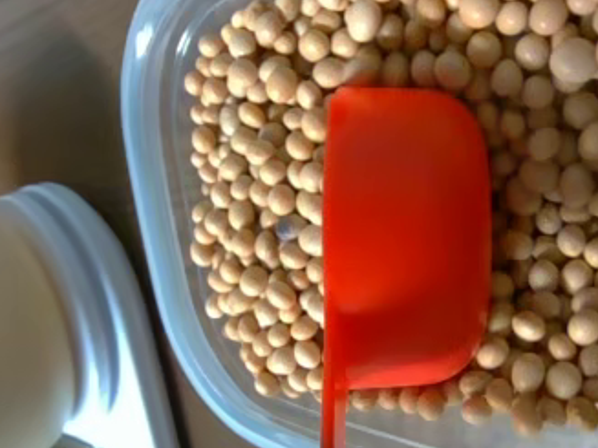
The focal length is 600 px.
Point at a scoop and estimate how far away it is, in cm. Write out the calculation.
Position in the image: (406, 165)
Edges: (324, 293), (487, 295)
Size in the image = √((487 - 324)² + (295 - 293)²) = 163 px
Real size ≈ 2.9 cm
Depth = focal length × real size / size in the image = 600 × 2.9 / 163 = 10.7 cm
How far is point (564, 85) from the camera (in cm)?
10.0
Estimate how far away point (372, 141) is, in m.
0.10
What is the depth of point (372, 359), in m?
0.10
